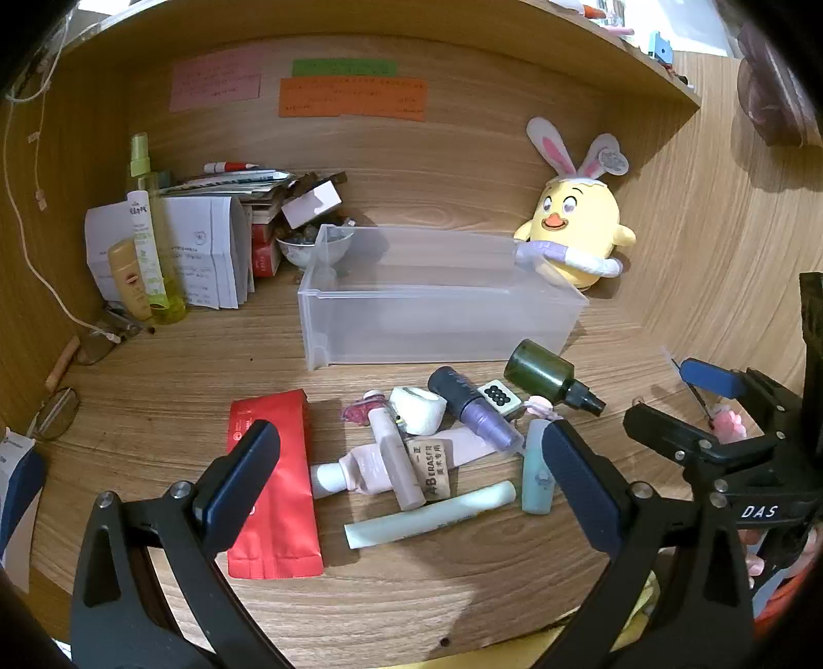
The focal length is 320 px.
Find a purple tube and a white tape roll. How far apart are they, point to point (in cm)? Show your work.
Purple tube: pixel (476, 412), depth ≈ 21.2 cm
White tape roll: pixel (418, 409), depth ≈ 20.2 cm
Difference in the image plane ≈ 4.1 cm
Depth difference = 21.2 - 20.2 = 1.0 cm
Straight-line distance = √(difference in the image plane² + depth difference²) = √(4.1² + 1.0²) = 4.2 cm
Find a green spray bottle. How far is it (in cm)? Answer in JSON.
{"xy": [548, 375], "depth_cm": 24.5}
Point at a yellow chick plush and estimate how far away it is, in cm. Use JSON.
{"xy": [579, 227], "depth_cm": 38.0}
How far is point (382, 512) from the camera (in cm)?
17.2
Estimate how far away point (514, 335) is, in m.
0.282
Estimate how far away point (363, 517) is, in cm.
16.8
